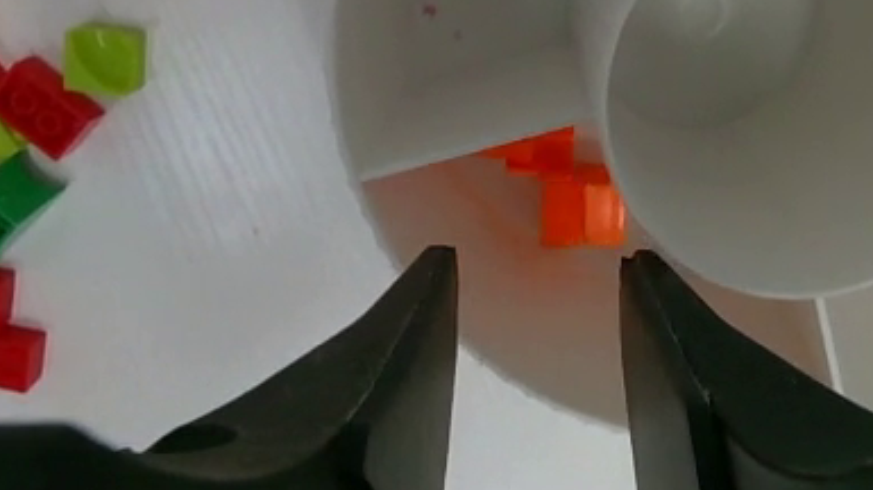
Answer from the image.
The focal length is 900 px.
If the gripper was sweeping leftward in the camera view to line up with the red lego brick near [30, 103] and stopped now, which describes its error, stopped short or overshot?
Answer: stopped short
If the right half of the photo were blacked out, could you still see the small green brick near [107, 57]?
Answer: yes
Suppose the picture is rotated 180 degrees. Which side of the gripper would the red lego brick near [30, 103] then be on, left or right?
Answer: right
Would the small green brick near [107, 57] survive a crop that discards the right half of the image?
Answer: yes
